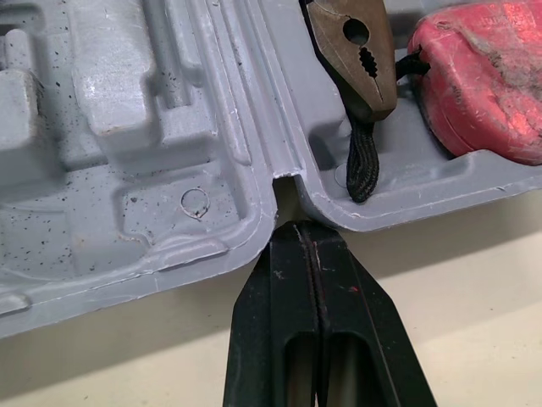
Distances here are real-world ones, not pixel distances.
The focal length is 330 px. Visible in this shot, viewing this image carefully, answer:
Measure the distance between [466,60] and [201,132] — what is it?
0.082 metres

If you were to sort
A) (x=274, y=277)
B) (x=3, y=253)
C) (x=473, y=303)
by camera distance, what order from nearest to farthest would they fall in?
1. (x=274, y=277)
2. (x=3, y=253)
3. (x=473, y=303)

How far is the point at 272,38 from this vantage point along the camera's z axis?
96 millimetres

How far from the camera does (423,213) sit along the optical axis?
86mm

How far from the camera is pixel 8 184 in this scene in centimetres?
8.7

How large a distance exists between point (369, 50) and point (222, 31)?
44 millimetres

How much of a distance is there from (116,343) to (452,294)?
0.108 meters

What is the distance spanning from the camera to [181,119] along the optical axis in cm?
9.1

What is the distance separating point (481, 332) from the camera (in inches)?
4.28

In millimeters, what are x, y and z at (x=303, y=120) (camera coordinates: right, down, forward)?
(8, -23, 91)

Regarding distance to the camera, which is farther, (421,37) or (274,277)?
(421,37)

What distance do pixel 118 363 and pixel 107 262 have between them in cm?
3.2

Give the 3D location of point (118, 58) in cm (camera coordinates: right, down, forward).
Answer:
(-4.3, -4.0, 9.1)

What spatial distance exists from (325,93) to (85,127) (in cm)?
6.9

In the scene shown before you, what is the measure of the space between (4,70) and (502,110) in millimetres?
137

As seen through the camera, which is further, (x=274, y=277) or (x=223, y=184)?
(x=223, y=184)

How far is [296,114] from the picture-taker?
9.1 centimetres

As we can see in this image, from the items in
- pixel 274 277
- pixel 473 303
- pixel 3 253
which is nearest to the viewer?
pixel 274 277

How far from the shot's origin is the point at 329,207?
0.082 m

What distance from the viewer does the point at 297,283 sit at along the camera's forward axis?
0.065 meters

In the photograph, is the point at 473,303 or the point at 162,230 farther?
the point at 473,303

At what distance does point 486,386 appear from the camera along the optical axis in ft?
0.340

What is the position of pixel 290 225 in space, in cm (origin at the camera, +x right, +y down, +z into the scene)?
(0.4, 0.5, 8.3)
